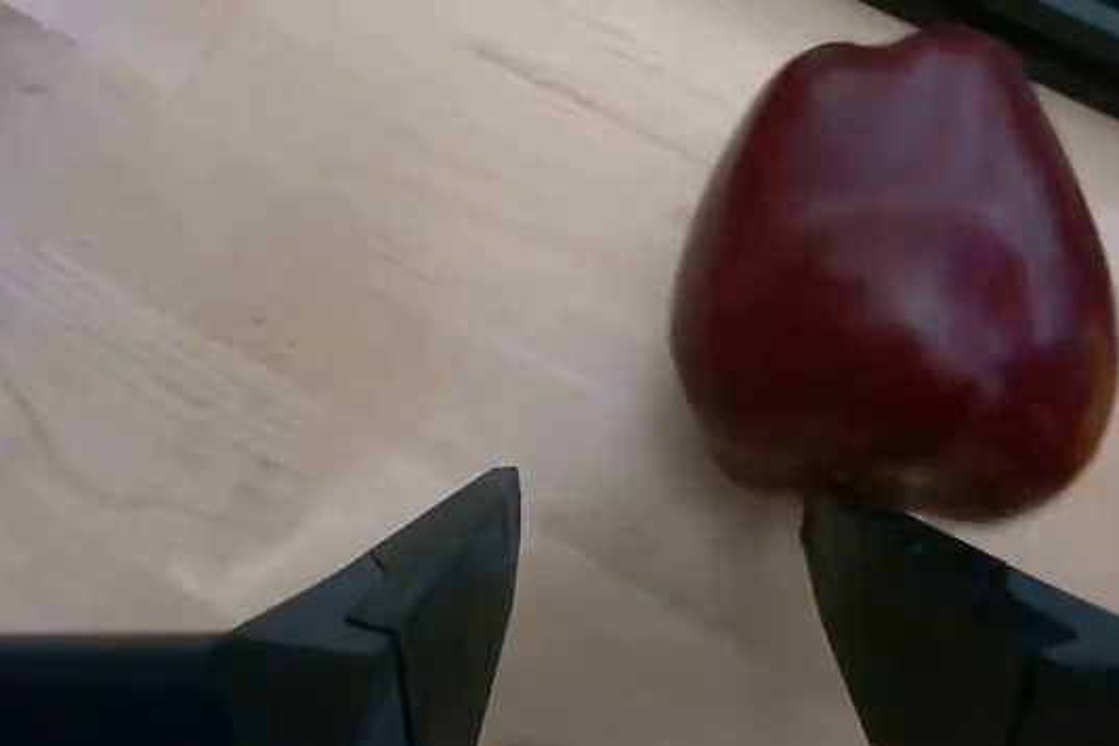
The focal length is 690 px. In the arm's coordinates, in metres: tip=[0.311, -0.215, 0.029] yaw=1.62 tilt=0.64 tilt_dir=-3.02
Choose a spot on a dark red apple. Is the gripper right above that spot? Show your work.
Dark red apple: at (899, 349)
Spot straight below the gripper: (668, 514)
Offset right in the image ≈ 0.028 m
Offset up in the image ≈ 0.016 m
Image right, in the arm's axes = (cos(yaw), sin(yaw)) = (cos(1.62), sin(1.62)) = (-0.049, 0.999)
Image up, in the arm's axes = (-sin(yaw), cos(yaw)) = (-0.999, -0.049)
Move = offset right · image right + offset up · image up = 0.028 · (-0.049, 0.999) + 0.016 · (-0.999, -0.049) = (-0.017, 0.027) m
Goal = tip + move = (0.311, -0.215) + (-0.017, 0.027) = (0.294, -0.188) m
Distance to move = √((-0.017)² + 0.027²) = 0.032 m
Lined up (within 0.02 m)? 0.032 ≥ 0.02, so no
